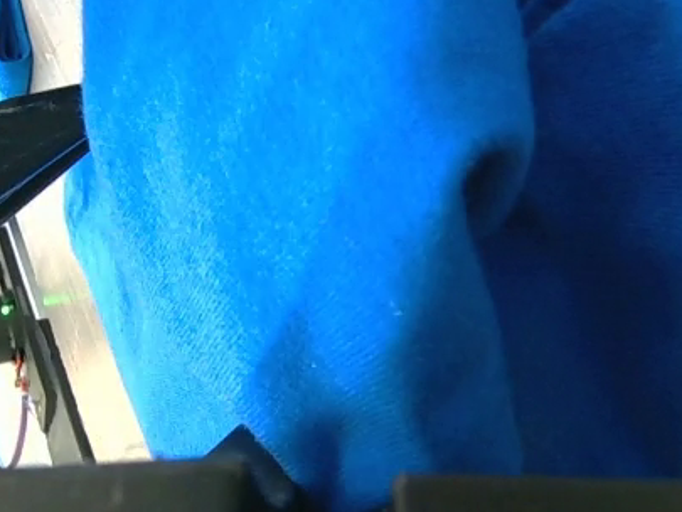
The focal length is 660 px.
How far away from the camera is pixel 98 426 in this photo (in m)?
0.431

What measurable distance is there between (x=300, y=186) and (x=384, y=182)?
13 millimetres

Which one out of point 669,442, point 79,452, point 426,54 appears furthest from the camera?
point 79,452

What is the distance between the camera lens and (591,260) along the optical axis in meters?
0.106

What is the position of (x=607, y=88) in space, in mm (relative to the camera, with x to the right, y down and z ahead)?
(41, -26, 101)

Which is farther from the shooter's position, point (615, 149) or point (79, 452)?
point (79, 452)

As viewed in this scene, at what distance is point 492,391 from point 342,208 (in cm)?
3.2

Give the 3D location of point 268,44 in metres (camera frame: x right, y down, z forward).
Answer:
(-0.010, -0.029, 0.092)

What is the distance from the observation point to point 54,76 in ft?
1.270

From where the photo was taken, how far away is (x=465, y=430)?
0.086 m

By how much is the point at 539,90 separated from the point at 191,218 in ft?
0.196

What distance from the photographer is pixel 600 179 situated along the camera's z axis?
0.339 ft

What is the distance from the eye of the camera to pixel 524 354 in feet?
0.362

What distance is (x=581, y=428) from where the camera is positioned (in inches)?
4.25

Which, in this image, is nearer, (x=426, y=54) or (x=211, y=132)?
(x=426, y=54)

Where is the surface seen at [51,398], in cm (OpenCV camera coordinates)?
(-23.8, 11.7, 54.2)

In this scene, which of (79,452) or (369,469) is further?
(79,452)

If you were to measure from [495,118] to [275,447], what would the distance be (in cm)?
5.0

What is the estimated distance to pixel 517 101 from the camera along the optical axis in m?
0.084

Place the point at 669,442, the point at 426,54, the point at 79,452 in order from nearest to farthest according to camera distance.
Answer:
1. the point at 426,54
2. the point at 669,442
3. the point at 79,452

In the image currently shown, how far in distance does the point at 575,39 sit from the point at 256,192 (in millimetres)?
56

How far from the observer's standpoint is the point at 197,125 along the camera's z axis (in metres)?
0.102
